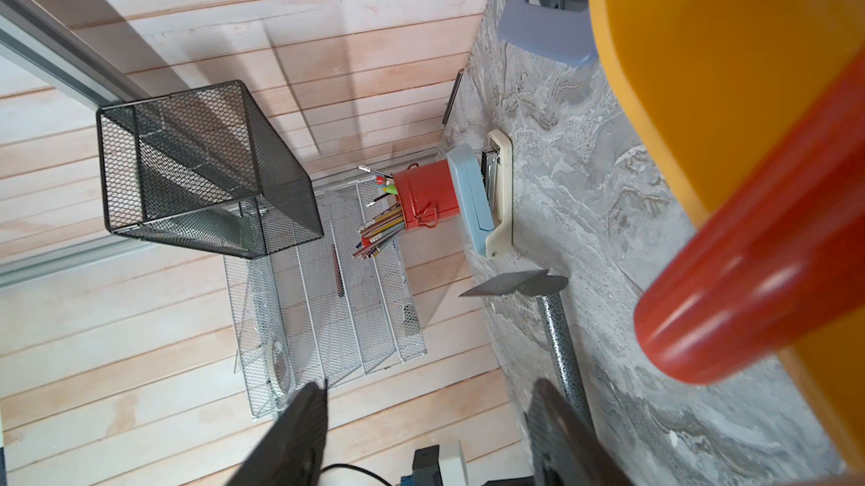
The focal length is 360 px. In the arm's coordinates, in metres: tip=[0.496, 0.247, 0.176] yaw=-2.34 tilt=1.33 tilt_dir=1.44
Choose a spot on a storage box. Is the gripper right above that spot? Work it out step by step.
Storage box: at (658, 48)
Going straight down, the gripper lands at: (628, 332)
Gap right in the image ≈ -0.069 m, after correcting for the viewing angle (in raw pixels, the point is right of the landing spot)
Gap up in the image ≈ 0.027 m
Image right, in the arm's axes = (cos(yaw), sin(yaw)) = (cos(-2.34), sin(-2.34)) = (-0.696, -0.718)
Image up, in the arm's axes = (-sin(yaw), cos(yaw)) = (0.718, -0.696)
Move = gap right × image right + gap up × image up = -0.069 × (-0.696, -0.718) + 0.027 × (0.718, -0.696) = (0.067, 0.031) m
Goal = tip + move = (0.496, 0.247) + (0.067, 0.031) = (0.563, 0.278) m
Distance to move = √(0.067² + 0.031²) = 0.074 m
Lined up (within 0.02 m)? 0.074 ≥ 0.02, so no
